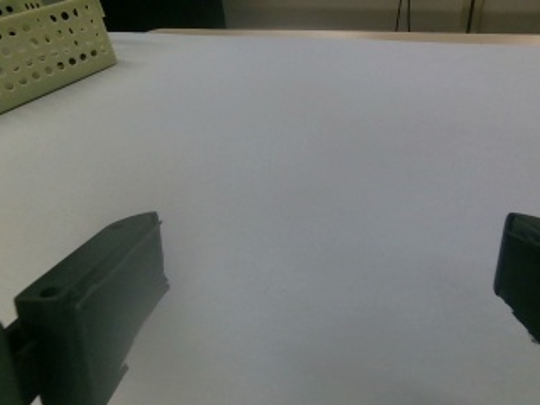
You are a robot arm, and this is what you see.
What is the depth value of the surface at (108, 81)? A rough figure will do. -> around 17 inches
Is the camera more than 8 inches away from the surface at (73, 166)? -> yes
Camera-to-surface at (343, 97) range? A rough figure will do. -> around 12 inches
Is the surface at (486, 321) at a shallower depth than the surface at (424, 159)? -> yes
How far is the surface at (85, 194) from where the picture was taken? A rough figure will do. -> around 10 inches
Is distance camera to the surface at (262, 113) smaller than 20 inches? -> yes
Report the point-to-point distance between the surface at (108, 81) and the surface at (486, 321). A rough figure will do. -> around 18 inches
